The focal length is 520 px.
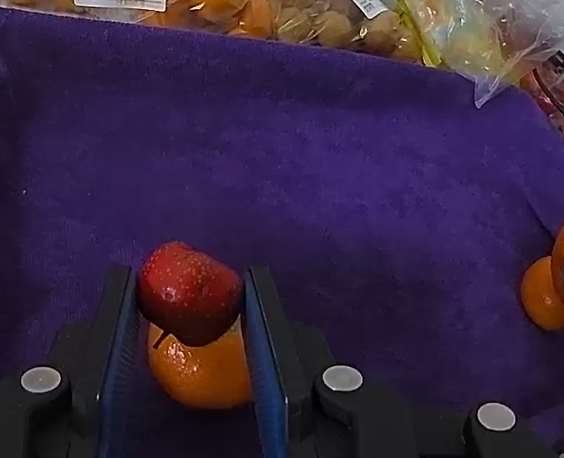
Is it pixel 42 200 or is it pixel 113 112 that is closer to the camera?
pixel 42 200

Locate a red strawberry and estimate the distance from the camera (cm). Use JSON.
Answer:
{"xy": [188, 294], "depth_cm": 11.1}

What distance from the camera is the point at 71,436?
2.75 inches

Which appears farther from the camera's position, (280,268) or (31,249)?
(280,268)

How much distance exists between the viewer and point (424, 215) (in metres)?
0.255

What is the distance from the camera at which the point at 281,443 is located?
0.077 meters

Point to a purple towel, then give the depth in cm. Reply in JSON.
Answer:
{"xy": [240, 156], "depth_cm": 23.3}

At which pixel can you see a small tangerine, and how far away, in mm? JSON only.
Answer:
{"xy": [201, 368], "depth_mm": 138}

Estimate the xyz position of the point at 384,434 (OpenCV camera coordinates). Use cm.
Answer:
(1.6, 3.1, 7.2)

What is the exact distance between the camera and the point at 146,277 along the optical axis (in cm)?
11.2

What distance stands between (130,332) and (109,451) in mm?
34

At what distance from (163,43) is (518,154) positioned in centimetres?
23.0

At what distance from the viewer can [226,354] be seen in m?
0.140

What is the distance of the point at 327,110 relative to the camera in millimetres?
272

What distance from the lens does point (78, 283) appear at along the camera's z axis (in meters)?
0.167

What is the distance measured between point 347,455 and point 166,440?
92mm

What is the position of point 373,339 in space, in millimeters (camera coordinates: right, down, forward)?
(37, 44, 198)

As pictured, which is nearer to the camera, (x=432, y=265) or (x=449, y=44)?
(x=432, y=265)

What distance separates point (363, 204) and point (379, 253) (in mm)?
28

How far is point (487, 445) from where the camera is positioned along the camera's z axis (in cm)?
7.0
